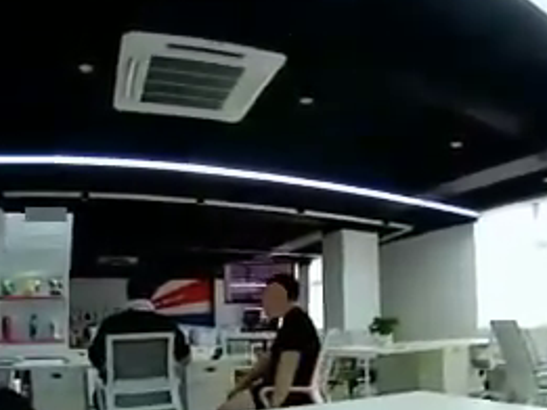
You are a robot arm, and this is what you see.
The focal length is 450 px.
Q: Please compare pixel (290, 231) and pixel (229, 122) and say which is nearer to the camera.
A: Pixel (229, 122).
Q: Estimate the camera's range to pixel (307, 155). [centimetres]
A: 411 cm.
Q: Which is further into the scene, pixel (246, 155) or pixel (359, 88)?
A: Pixel (246, 155).
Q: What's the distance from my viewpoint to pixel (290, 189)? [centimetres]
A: 495 cm.
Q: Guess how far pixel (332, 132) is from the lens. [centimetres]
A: 366 cm.
